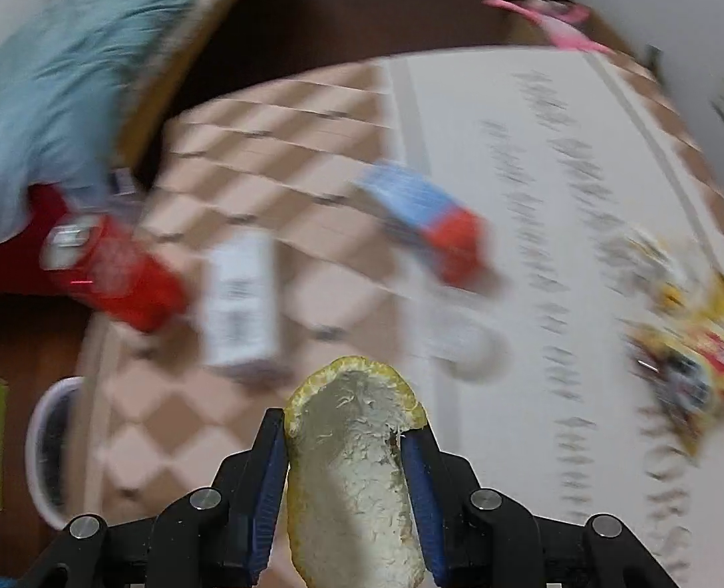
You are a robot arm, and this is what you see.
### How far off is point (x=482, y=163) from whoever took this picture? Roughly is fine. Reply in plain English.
The camera is 32 cm from point (x=482, y=163).

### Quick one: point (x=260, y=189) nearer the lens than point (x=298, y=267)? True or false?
false

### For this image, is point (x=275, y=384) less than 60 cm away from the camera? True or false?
true

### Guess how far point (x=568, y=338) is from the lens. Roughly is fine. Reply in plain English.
About 24 cm.

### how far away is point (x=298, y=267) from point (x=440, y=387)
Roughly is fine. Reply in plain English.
Estimated: 14 cm.

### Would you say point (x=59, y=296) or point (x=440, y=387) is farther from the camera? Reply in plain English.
That's point (x=59, y=296).

